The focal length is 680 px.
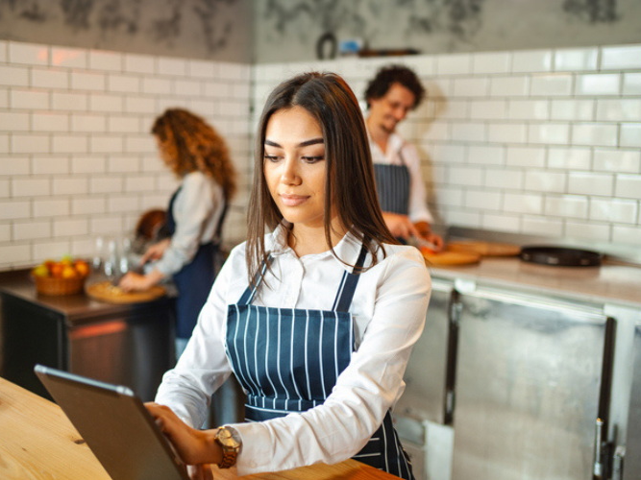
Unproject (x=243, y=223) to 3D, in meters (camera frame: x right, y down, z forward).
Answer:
(-0.53, -0.12, 4.75)

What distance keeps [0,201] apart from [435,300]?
2239 millimetres

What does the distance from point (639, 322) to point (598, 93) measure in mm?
1277

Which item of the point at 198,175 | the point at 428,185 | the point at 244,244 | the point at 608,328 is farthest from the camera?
the point at 428,185

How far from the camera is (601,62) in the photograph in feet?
11.0

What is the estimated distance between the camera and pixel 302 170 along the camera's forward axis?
145 centimetres

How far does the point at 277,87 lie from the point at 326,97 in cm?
13

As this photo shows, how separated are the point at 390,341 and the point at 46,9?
119 inches

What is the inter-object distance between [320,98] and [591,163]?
2.41 m

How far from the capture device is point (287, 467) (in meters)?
1.27

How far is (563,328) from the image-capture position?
2796 millimetres

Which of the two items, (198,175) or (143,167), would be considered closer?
(198,175)

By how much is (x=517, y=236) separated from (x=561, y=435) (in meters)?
1.23

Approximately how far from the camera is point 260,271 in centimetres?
164

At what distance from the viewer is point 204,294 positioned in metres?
3.46

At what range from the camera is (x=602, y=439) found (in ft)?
8.94

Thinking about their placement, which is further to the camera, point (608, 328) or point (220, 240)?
point (220, 240)

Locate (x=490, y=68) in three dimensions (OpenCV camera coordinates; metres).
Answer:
(0.91, -0.92, 3.68)

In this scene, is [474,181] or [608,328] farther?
[474,181]

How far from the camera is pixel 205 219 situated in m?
3.43

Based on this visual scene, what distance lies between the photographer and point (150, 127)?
4.09m

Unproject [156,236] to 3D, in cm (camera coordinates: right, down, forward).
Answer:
(-93, -2, 388)

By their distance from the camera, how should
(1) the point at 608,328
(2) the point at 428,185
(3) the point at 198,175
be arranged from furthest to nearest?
(2) the point at 428,185
(3) the point at 198,175
(1) the point at 608,328
